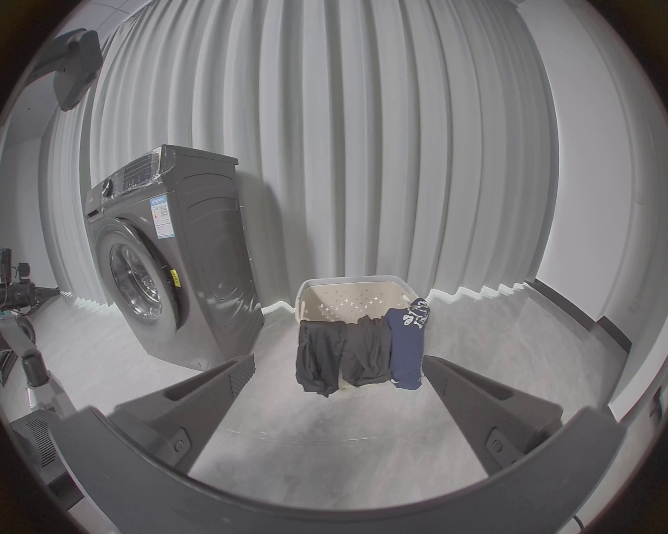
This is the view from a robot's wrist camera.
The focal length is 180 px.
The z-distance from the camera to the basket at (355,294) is 27.9 in.
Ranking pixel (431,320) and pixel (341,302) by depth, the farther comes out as pixel (431,320).
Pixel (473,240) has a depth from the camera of 39.4 in.
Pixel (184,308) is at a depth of 18.2 in.
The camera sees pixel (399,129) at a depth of 28.6 in.
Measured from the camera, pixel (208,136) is 26.6 in away.
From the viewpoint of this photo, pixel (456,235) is 38.2 in away.
